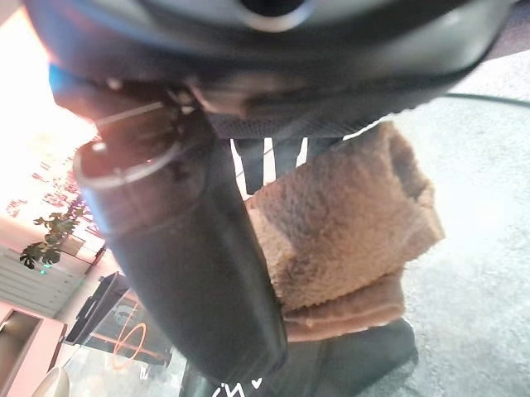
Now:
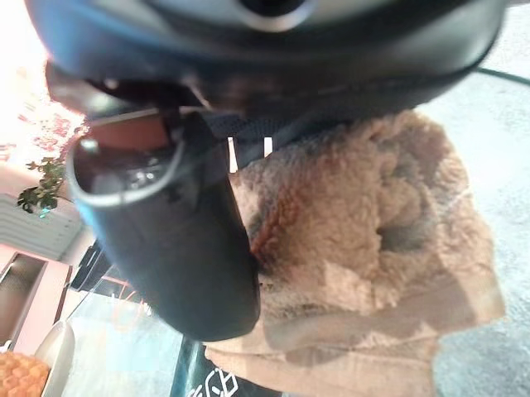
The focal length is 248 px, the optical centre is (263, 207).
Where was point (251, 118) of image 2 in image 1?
on the gripper
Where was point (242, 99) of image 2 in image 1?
on the gripper
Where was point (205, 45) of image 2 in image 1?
on the gripper
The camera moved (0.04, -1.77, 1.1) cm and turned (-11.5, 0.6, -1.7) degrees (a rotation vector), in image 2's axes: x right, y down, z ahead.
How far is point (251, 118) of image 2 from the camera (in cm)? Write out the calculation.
In image 1: it moves with the camera, so can't triangulate
Depth by eye ≈ 6.1 cm
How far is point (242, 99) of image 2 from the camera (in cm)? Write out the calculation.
In image 1: it moves with the camera, so can't triangulate
Depth by eye ≈ 5.3 cm
